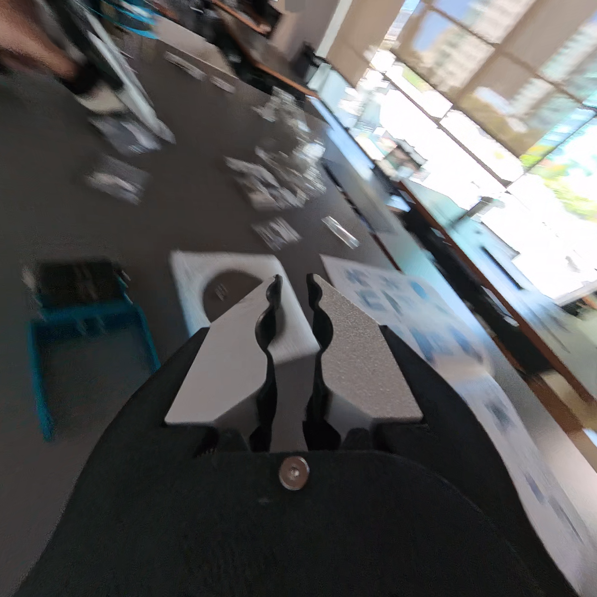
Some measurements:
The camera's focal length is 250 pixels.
Which has the larger depth value, the spot at pixel (497, 463) or the printed sheet at pixel (420, 316)?
Answer: the printed sheet at pixel (420, 316)
Which has the larger depth value, the blue tray at pixel (87, 316) or the spot at pixel (509, 286)?
Answer: the spot at pixel (509, 286)
Which has the larger depth value, the spot at pixel (590, 270) or the spot at pixel (362, 274)?
Answer: the spot at pixel (590, 270)
Which has the larger depth value, the spot at pixel (52, 299) or the spot at pixel (476, 25)?
Answer: the spot at pixel (476, 25)
i need the depth for the spot at pixel (469, 192)
Give it in centimetres. Roughly is fine. Say it as you would aloud.
Answer: three hundred six centimetres
